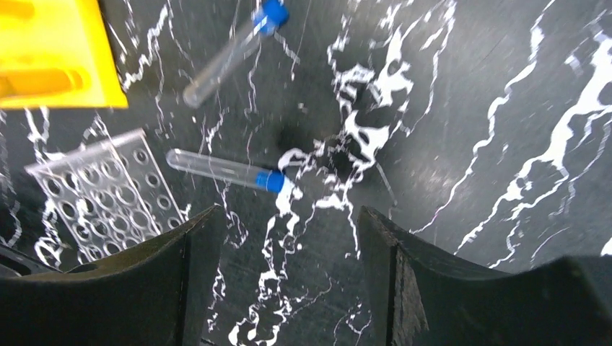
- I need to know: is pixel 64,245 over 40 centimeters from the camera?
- no
